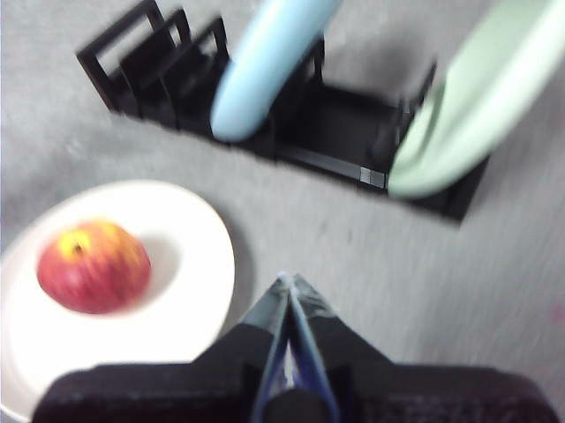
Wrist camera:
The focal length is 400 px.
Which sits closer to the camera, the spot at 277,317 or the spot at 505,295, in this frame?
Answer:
The spot at 277,317
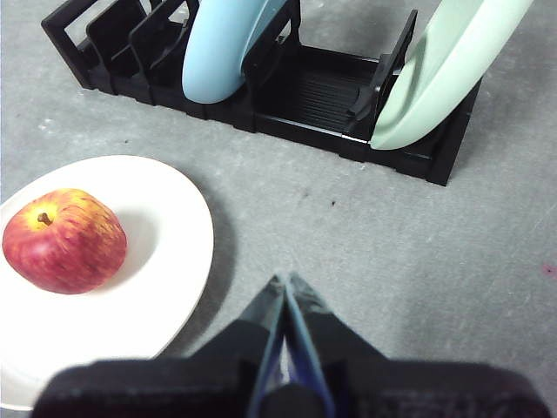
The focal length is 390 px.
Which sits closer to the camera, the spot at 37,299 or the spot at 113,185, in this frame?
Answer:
The spot at 37,299
